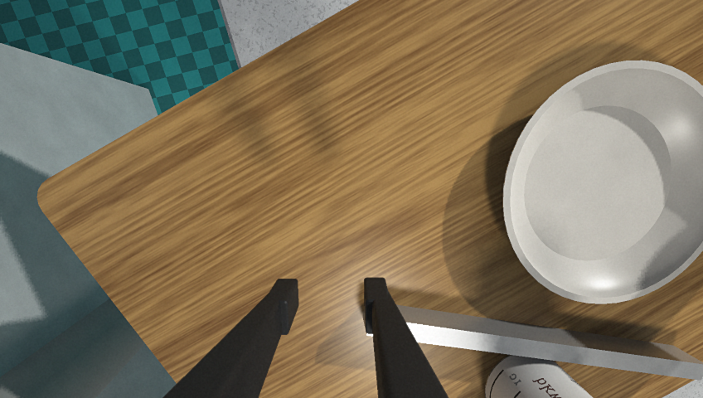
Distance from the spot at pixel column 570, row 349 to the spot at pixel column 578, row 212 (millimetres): 83
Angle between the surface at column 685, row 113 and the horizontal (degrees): 40
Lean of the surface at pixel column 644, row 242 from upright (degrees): 61
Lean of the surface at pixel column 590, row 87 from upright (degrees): 49
